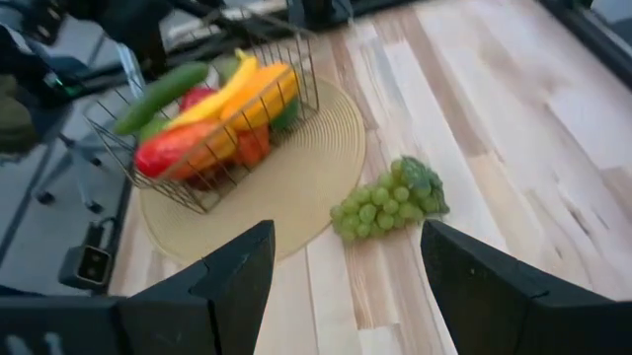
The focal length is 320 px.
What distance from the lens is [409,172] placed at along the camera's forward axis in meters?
0.356

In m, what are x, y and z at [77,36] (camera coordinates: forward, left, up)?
(2.923, 2.229, 1.320)

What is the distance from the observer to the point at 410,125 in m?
0.462

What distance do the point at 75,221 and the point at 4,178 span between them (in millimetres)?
796

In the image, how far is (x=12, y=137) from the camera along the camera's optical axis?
1238 millimetres

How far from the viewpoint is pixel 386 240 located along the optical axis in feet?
1.241

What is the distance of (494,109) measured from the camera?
0.444 metres

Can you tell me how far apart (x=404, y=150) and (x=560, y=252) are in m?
0.210

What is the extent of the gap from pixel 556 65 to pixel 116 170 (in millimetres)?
1992

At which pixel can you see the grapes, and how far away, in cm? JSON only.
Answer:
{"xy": [390, 204], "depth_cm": 35.0}

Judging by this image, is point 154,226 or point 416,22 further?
point 416,22

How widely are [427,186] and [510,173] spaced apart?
0.399 feet

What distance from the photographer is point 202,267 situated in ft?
0.230

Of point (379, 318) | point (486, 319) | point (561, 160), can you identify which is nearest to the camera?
point (486, 319)

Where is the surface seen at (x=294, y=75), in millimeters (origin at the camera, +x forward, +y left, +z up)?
(425, 33, 139)

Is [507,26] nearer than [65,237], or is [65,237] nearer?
[507,26]

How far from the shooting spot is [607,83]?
0.426m

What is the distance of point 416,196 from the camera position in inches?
13.91
